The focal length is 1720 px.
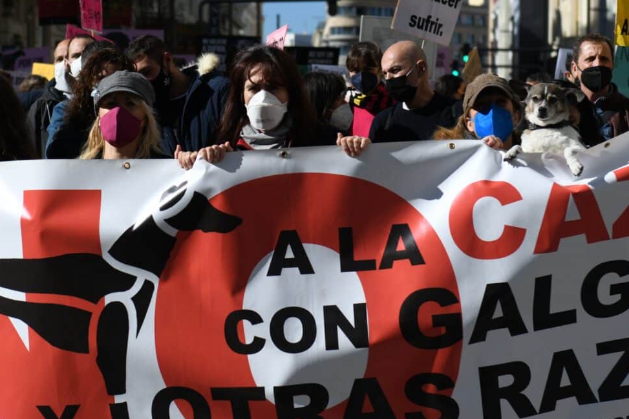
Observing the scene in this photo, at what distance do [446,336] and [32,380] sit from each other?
4.59ft

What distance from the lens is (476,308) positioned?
18.9 ft

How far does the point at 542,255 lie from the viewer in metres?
5.79

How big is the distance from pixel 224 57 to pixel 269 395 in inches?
1293

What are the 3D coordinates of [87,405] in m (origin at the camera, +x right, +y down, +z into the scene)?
(-0.76, 0.66, 5.77)

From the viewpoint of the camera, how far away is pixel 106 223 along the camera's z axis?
5850 millimetres

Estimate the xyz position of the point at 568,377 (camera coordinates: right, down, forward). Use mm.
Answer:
(840, 555, 5764)

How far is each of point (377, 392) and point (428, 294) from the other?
37 centimetres

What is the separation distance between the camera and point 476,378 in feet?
18.8

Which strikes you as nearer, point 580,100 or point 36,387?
point 36,387

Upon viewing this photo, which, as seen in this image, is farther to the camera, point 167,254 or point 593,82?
point 593,82

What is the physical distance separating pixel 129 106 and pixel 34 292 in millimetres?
733

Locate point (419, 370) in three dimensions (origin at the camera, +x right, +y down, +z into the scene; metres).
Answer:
(0.35, 0.53, 5.74)

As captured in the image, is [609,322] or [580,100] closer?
[609,322]

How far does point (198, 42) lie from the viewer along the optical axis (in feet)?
158

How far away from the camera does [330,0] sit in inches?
2005

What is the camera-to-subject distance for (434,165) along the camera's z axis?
232 inches

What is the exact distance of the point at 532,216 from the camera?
19.1ft

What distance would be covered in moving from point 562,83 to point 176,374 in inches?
81.4

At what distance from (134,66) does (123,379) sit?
2980 millimetres

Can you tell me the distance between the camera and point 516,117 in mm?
7382
